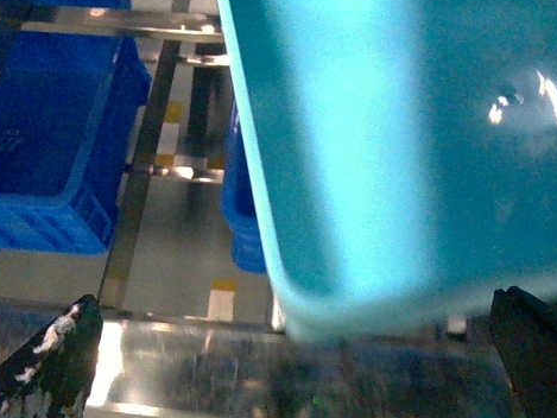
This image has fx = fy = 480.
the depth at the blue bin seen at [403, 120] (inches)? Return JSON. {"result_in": 10.2}
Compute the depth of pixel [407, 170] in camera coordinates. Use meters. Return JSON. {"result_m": 0.249}
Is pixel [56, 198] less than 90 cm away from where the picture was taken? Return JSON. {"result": true}
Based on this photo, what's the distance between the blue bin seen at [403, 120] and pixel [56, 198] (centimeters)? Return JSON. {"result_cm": 39.6}
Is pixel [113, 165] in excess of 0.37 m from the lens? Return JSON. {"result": true}
